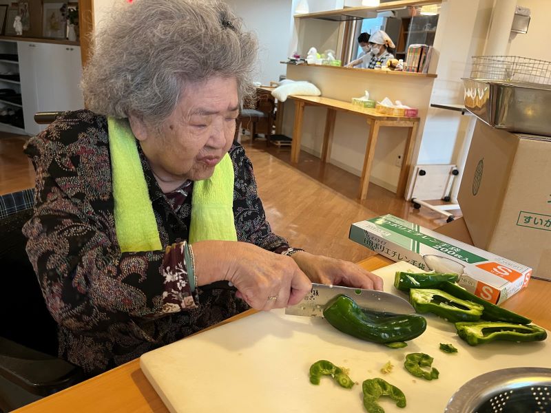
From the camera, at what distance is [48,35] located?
5.48m

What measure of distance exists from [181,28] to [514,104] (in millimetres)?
800

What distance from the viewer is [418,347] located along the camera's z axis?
0.72 meters

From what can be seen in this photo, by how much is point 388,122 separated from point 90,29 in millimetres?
2447

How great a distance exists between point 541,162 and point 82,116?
3.51ft

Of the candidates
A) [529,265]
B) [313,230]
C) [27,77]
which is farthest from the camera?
[27,77]

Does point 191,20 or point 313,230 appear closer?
point 191,20

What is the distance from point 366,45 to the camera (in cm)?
479

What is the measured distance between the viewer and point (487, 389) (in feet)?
1.61

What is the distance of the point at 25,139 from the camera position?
5.22 metres

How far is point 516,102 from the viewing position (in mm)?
993

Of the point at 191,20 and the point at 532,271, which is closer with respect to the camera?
the point at 191,20

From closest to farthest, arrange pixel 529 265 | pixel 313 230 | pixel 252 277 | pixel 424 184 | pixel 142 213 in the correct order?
pixel 252 277 → pixel 142 213 → pixel 529 265 → pixel 313 230 → pixel 424 184

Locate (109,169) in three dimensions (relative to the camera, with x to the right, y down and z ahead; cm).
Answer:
(-35, -8, 85)

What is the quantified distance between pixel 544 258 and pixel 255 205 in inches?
30.3

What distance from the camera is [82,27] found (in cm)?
271

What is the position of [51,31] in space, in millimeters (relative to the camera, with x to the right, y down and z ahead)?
(-2974, -2325, 5426)

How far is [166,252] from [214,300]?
37 centimetres

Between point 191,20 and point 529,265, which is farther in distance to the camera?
point 529,265

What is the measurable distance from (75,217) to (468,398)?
672 mm

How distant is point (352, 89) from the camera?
474cm

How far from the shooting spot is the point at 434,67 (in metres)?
3.63

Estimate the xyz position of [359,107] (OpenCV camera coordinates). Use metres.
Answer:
(0.88, -1.04, 4.27)
